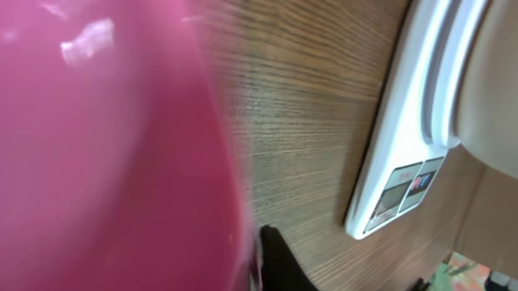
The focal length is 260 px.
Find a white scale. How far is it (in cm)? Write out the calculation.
Position in the image: (414, 137)
Edges: (380, 107), (452, 128)
Size in pixels = √((452 - 380)² + (128 - 107)²) = 75 px
Real size ≈ 5.0 cm
Depth = focal length · real size / size in pixels = 260 · 5.0 / 75 = 17.3 cm
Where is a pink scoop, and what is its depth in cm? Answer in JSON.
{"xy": [125, 221], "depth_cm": 8.2}
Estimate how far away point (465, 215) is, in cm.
79.3
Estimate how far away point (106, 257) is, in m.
0.080
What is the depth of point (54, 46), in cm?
6.1
